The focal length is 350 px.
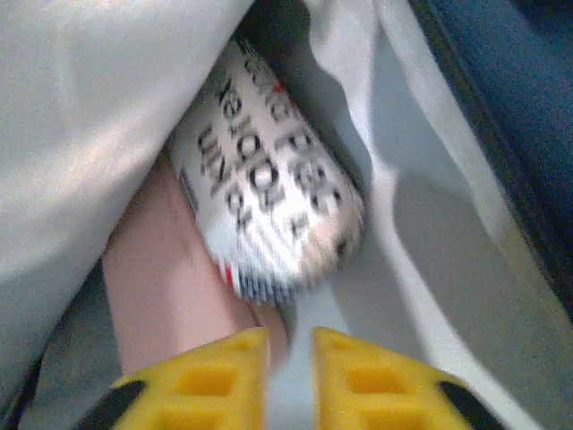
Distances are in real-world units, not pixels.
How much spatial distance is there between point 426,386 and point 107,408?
0.05m

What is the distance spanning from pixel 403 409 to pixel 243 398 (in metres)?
0.03

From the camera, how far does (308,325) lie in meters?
0.16

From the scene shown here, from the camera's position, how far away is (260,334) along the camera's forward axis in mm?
84

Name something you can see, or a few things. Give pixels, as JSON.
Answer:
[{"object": "white printed packet", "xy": [268, 205]}]

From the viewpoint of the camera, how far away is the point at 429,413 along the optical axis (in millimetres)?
56

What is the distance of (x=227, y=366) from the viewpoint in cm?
7.1

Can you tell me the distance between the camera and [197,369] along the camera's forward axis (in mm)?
70

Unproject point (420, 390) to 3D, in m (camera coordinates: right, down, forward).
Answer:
(0.023, 0.031, 0.061)

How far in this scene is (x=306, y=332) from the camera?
15.7 centimetres

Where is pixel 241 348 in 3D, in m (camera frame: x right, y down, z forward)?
(-0.011, 0.031, 0.079)

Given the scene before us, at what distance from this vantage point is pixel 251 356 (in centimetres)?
7.3

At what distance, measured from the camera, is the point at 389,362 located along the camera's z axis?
0.233ft
